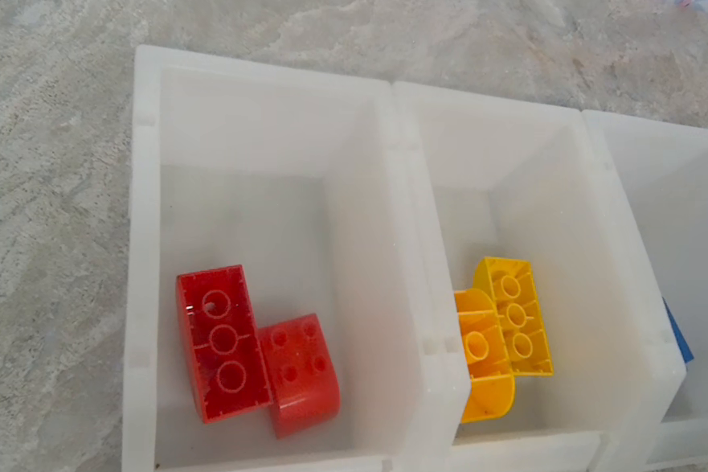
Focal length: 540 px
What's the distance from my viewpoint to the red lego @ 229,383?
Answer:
24.9 cm
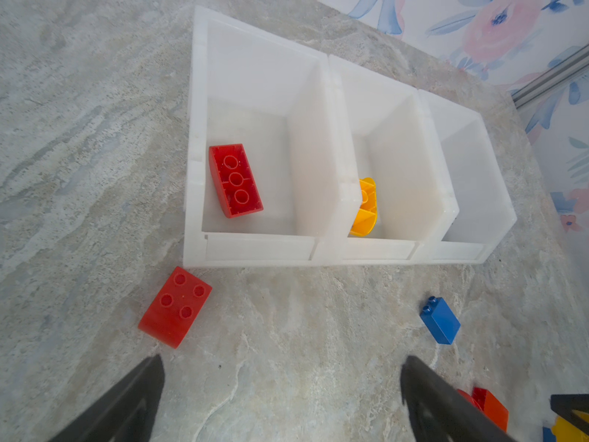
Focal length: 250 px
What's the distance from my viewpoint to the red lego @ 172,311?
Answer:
17.9 cm
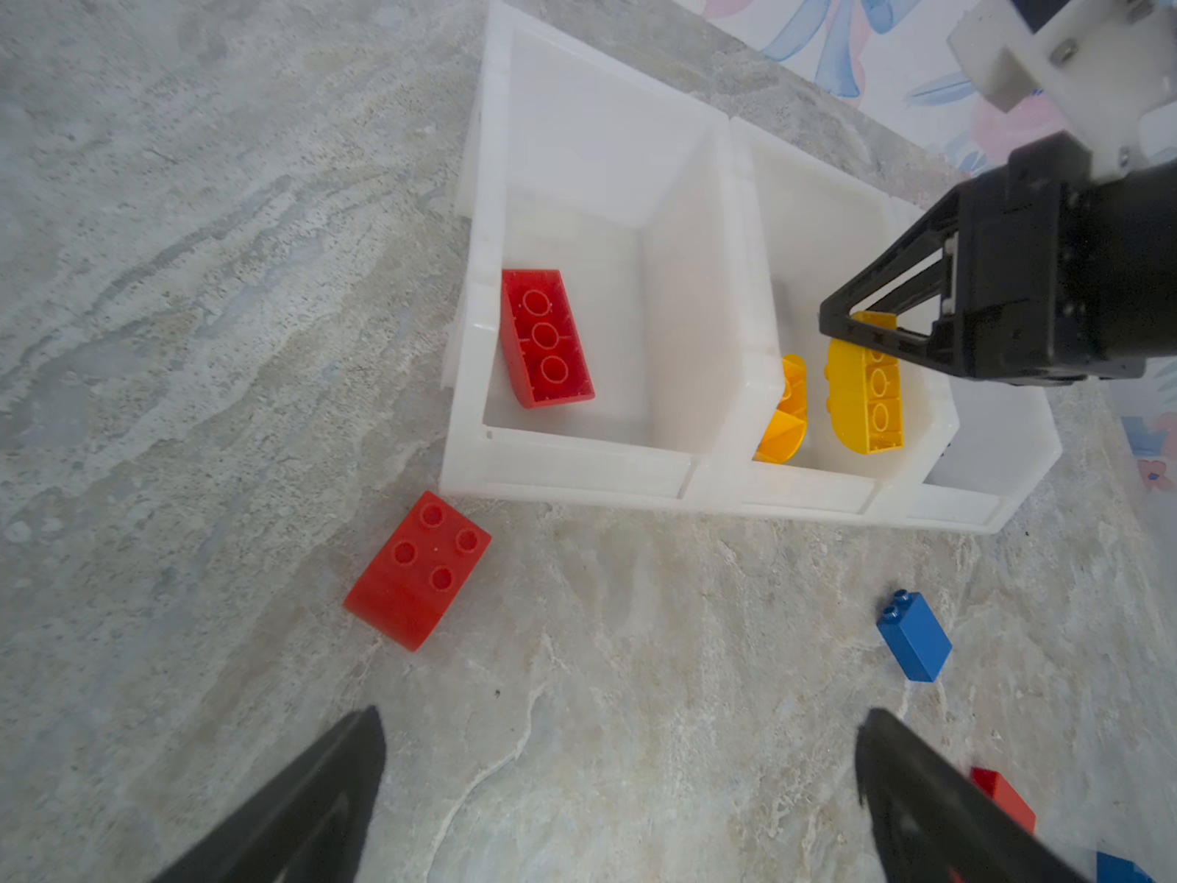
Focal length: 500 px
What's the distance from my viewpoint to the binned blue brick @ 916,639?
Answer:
29.6 cm
